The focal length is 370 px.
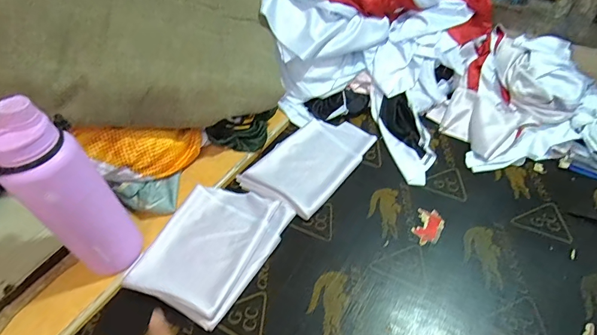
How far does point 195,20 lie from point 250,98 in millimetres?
167

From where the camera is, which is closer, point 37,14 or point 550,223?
point 37,14

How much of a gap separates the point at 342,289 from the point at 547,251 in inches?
13.15

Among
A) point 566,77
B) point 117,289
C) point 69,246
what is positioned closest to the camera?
point 69,246

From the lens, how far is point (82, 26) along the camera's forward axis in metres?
0.562

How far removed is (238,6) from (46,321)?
0.621 m

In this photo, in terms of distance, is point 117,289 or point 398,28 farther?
point 398,28

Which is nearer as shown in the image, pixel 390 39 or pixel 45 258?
pixel 45 258

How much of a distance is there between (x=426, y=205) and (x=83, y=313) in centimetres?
57.7

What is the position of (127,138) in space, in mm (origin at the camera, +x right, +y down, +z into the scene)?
(-298, -50, 646)

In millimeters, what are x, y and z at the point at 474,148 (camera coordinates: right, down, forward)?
(354, -39, 727)

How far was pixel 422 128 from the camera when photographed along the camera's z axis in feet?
2.510

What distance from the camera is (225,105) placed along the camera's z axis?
667 mm

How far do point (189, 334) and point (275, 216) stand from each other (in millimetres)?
224

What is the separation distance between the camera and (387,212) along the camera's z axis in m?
0.652

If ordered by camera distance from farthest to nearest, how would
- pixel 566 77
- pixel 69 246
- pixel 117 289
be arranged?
pixel 566 77, pixel 117 289, pixel 69 246

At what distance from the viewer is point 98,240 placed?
1.723 ft

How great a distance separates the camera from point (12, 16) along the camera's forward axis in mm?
510

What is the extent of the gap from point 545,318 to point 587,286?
9.1 cm

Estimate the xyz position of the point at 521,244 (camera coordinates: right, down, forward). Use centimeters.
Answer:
(36.2, 12.5, 58.8)

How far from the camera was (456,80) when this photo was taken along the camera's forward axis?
810 millimetres

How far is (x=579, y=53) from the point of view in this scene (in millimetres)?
740

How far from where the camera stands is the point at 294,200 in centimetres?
66.0
